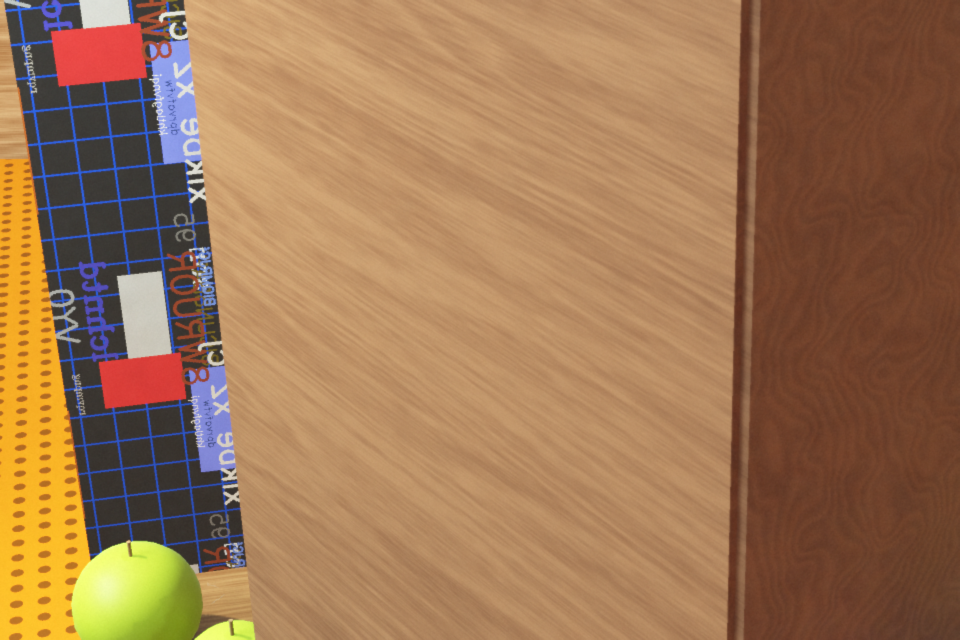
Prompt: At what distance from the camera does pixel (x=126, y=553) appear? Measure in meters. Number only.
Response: 1.25

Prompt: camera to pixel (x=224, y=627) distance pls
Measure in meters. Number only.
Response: 1.21

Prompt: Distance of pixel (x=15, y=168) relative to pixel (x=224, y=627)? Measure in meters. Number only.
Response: 2.58

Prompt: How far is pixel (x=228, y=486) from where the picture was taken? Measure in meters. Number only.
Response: 1.62

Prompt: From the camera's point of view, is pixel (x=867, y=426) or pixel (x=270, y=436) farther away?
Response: pixel (x=270, y=436)

